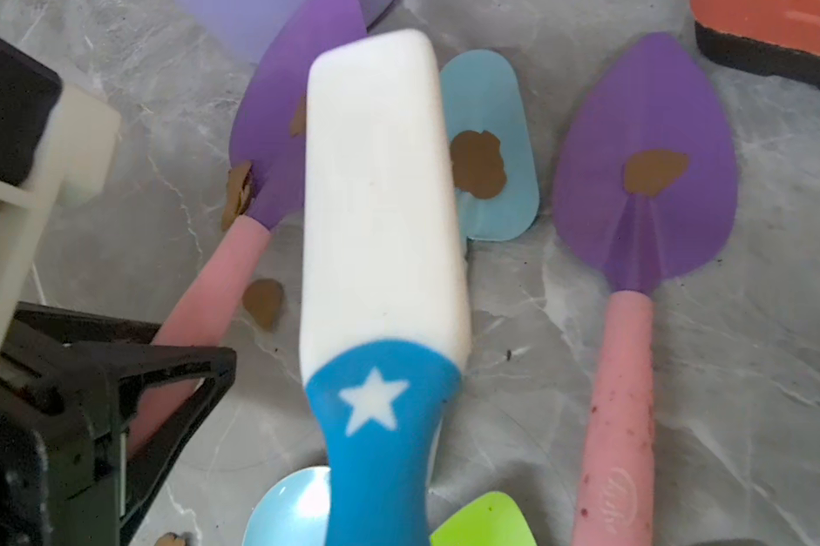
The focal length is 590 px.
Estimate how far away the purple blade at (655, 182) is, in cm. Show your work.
Real span ≈ 8.2 cm
Edge pixels: (586, 101), (717, 253)
Span in pixels = √((717 - 586)² + (253 - 101)²) = 201 px
Distance = focal length · real span / span in pixels = 590 · 8.2 / 201 = 24.1 cm
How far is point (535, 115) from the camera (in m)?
0.294
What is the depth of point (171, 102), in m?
0.407
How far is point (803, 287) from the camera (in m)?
0.224
